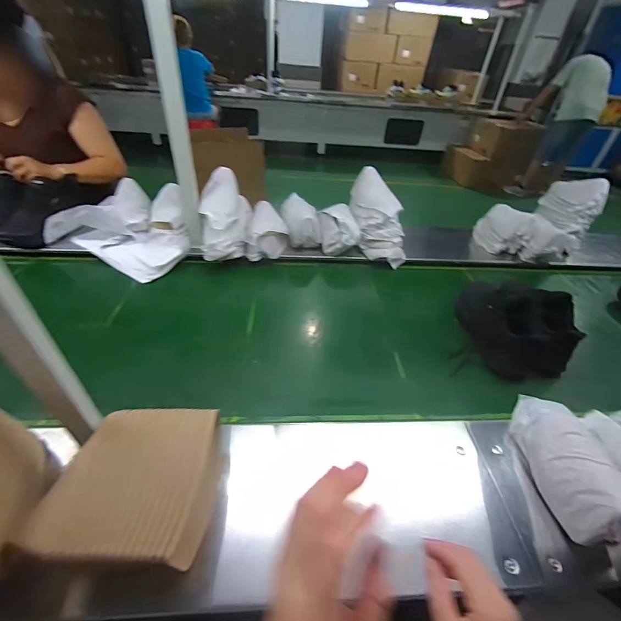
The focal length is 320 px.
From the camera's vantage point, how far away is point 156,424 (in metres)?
0.422

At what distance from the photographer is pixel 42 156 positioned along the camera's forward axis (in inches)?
43.25

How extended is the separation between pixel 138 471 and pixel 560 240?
3.772ft

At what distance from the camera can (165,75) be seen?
2.294ft

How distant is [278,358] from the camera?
1069 mm

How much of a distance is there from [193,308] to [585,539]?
3.326 ft

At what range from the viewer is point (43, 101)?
3.385 ft

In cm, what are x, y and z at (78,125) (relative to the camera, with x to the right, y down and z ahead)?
(-76.2, -61.0, 103.8)

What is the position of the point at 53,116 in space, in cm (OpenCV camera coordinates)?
(-86.5, -65.4, 106.3)

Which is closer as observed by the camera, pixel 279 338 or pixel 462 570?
pixel 462 570

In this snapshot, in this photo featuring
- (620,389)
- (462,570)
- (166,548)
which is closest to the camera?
(462,570)

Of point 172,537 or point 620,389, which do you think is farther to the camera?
point 620,389

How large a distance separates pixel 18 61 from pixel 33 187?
0.400m

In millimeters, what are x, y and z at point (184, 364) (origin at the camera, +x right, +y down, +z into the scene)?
(-419, 180, 1049)

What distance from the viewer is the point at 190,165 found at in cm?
84.4

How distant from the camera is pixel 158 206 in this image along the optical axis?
3.230ft

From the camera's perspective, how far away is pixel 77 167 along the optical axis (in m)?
1.054

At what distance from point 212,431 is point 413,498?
1.001ft

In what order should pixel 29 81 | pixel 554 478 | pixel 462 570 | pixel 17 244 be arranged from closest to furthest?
pixel 462 570 → pixel 554 478 → pixel 17 244 → pixel 29 81

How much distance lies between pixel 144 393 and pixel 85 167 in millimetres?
773

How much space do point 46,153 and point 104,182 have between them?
235 millimetres

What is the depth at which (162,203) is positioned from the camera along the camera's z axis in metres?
0.992
